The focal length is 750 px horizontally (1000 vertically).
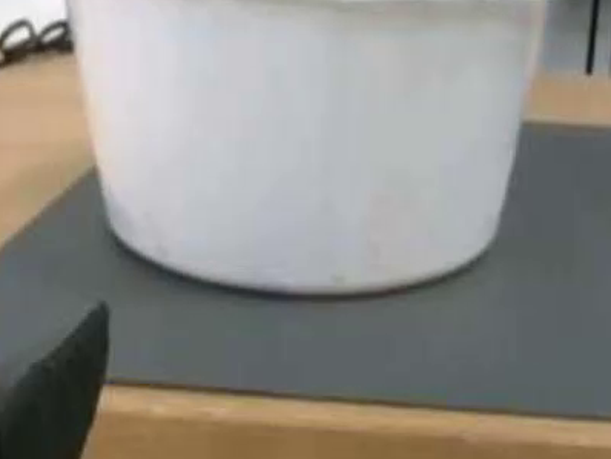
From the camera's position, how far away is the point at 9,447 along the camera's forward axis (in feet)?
0.321

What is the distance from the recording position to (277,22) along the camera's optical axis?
0.274 metres

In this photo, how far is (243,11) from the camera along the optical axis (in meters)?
0.274

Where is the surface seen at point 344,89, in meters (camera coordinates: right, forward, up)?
(0.015, 0.285, 0.038)

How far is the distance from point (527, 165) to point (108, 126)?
29.5cm

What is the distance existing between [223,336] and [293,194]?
5.0 centimetres

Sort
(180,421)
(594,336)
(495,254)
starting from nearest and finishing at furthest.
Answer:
(180,421)
(594,336)
(495,254)

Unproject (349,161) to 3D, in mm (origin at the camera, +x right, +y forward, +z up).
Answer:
(18, 297, 19)

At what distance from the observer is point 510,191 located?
1.497 feet

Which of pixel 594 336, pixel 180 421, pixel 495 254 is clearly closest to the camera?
pixel 180 421

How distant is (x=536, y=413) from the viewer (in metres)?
0.255

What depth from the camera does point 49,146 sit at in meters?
0.525

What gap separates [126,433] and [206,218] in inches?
3.04

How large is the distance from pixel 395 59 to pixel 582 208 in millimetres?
199

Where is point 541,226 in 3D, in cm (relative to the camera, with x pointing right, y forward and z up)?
(12.9, 40.6, 0.1)

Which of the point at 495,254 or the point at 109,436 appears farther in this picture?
the point at 495,254

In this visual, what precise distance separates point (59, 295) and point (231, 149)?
0.296 feet

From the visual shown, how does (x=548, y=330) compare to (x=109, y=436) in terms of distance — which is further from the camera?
(x=548, y=330)

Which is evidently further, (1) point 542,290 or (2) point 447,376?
(1) point 542,290

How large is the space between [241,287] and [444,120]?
99 millimetres

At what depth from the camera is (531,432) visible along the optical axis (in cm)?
25.0

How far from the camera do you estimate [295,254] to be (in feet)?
1.018

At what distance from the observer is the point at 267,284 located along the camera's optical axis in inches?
12.45
